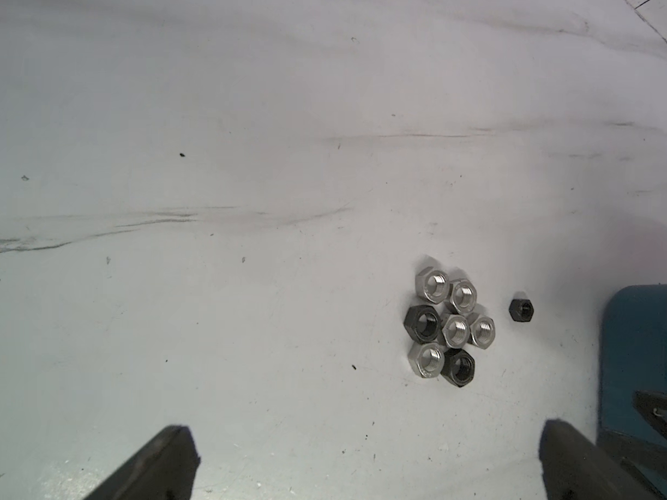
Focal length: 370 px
To nudge the shiny hexagonal nut located at 427,359 with the gripper, which way should the gripper head, left or right, from the camera's view?
a. right b. left
Answer: a.
As the wrist camera sees it, which direction, left or right, takes the gripper away from contact with the shiny hexagonal nut located at 427,359?
a. left b. right
Answer: a.
